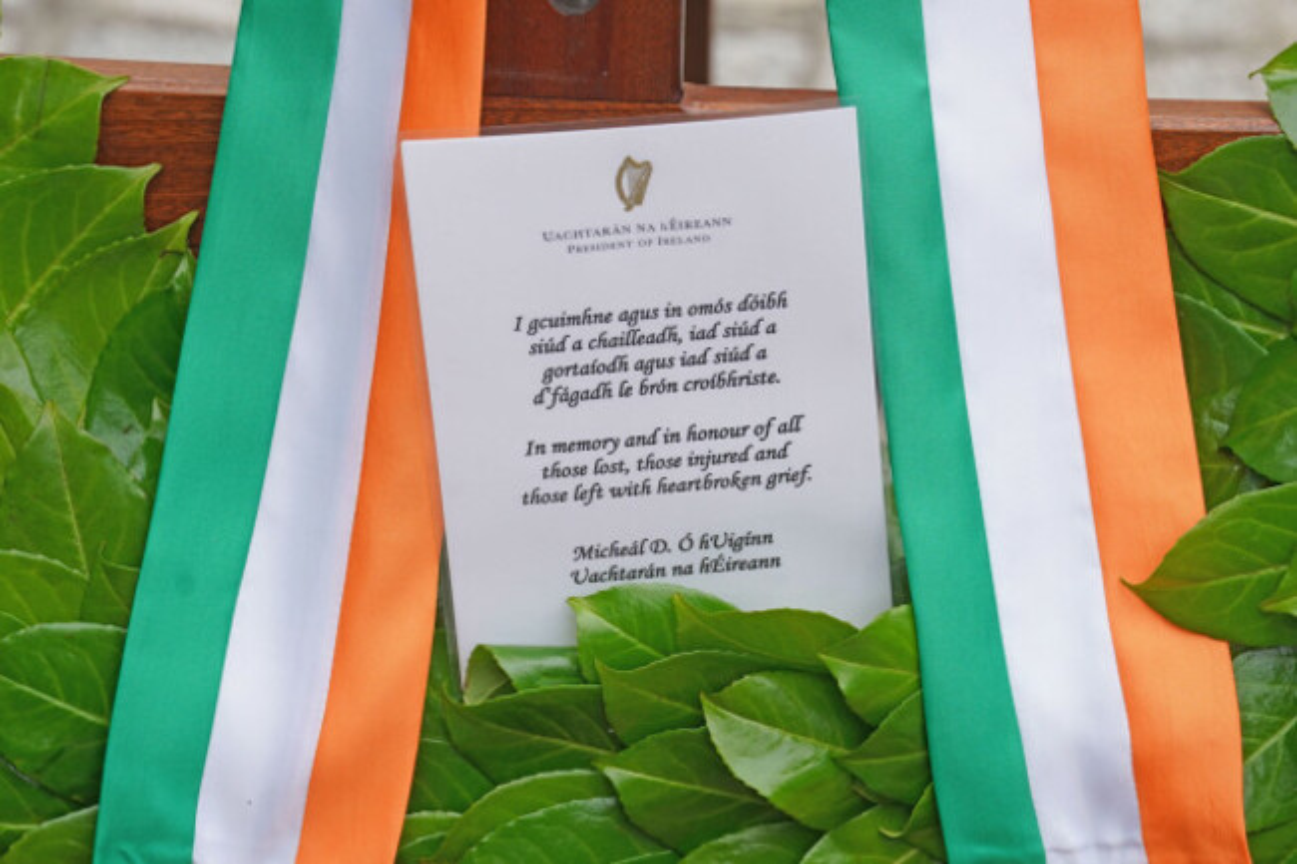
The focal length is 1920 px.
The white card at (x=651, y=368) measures 144 mm across.
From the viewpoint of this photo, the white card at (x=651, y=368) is 632 mm away.
